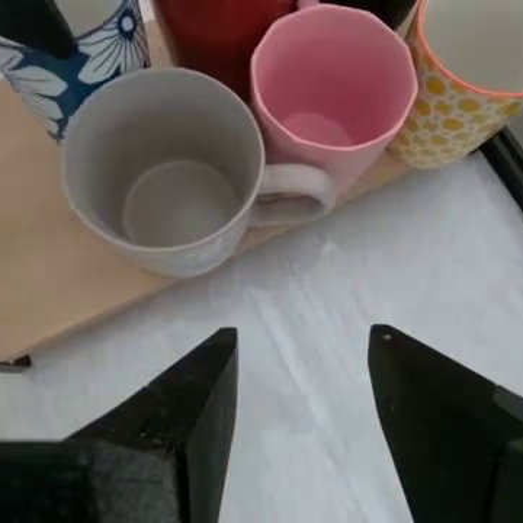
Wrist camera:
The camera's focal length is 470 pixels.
If the red mug near (214, 29) were slid straight toward the handle near (294, 188), would it move right or left across the image?
Options: right | left
=> right
In image pixels, stepping by dx = x of the red mug near (214, 29) minus x of the handle near (294, 188) moves you which way, left or right?
Options: left | right
=> left
